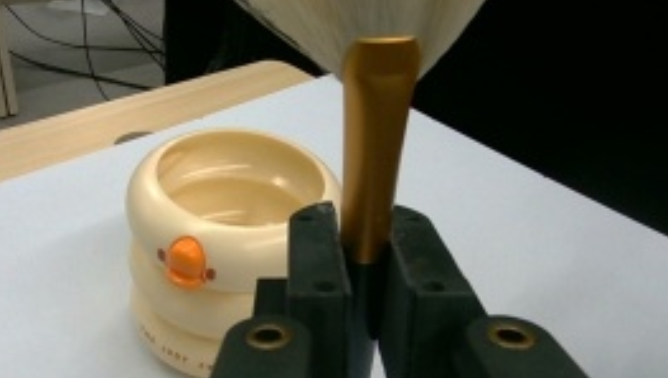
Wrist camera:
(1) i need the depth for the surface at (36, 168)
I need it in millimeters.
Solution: approx. 423 millimeters
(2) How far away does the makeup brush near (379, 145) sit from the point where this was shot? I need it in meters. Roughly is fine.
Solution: approx. 0.09 meters
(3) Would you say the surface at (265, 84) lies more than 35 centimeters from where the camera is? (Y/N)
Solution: Y
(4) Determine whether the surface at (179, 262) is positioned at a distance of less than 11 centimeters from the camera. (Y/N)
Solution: N
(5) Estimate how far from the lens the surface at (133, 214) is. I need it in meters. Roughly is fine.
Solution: approx. 0.23 meters
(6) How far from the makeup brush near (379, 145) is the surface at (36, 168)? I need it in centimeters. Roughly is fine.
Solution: approx. 41 centimeters
